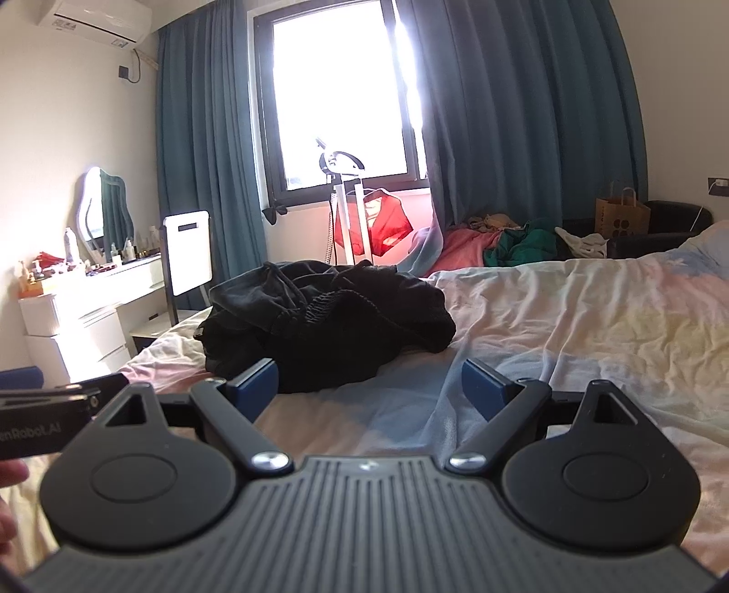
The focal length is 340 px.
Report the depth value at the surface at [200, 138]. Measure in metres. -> Around 1.82 m
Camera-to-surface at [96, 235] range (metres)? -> Around 1.37 m
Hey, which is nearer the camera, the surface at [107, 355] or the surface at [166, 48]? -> The surface at [107, 355]
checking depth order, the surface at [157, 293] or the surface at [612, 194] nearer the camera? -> The surface at [612, 194]
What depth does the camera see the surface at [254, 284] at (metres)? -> Around 0.52 m
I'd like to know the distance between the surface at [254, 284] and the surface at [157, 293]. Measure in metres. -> Around 1.76 m
